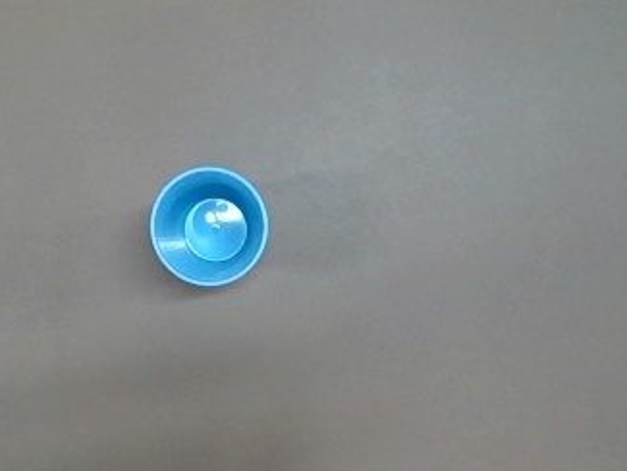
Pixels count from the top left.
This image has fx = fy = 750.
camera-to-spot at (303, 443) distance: 24.8 inches
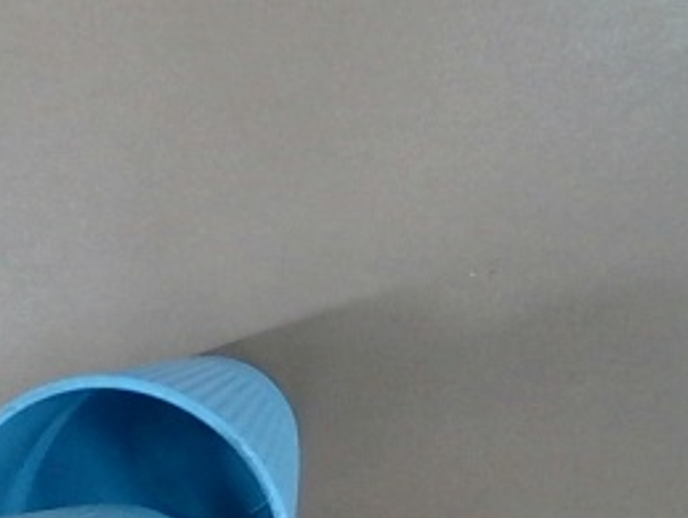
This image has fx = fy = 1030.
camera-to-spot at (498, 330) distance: 12.5 inches
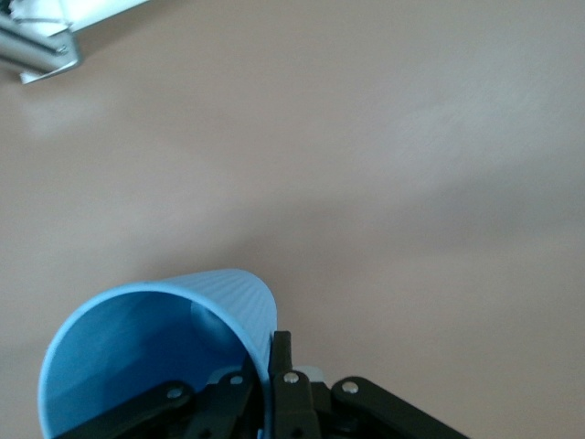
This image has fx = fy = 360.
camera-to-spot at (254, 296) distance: 10.8 inches
